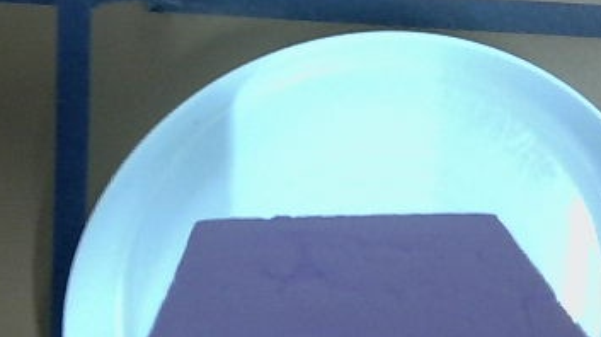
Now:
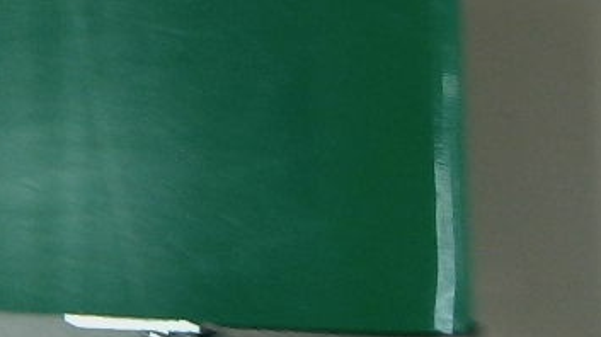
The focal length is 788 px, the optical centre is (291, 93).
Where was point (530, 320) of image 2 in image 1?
out of view
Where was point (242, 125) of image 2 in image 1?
out of view
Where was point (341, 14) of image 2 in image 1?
out of view
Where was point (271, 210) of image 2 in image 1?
out of view
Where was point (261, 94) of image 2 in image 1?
out of view
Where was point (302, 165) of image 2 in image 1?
out of view
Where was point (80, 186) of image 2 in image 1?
out of view
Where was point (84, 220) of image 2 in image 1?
out of view
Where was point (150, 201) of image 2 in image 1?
out of view
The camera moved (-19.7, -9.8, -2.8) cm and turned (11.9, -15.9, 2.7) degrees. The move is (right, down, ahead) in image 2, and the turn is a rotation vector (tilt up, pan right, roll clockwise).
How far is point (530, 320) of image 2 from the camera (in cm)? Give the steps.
Same point in image 1: out of view, so can't triangulate
Estimated depth ≈ 30.3 cm
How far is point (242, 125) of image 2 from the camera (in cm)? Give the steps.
Same point in image 1: out of view, so can't triangulate
Estimated depth ≈ 25.9 cm
